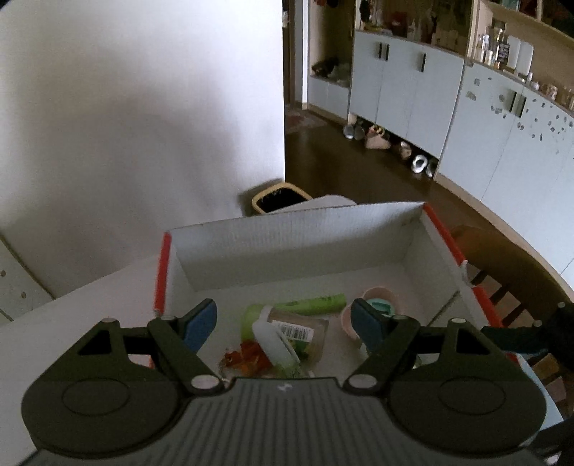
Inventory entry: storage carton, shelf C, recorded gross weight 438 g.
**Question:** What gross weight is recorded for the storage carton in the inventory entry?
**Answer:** The recorded gross weight is 438 g.

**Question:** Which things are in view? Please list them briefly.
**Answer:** Open container, small items, gripper parts, cabinets, shoes, pale wall, dark floor.

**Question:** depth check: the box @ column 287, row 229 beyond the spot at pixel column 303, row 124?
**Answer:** No.

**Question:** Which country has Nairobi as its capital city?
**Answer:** Nairobi is the capital city of Kenya.

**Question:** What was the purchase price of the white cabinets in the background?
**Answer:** The price of the cabinets cannot be determined from the photo.

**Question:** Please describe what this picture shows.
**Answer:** The picture shows an indoor view, past dark gripper parts in the foreground, of an open container with a white interior holding several small items, with pale cabinets and a dark floor in the background.

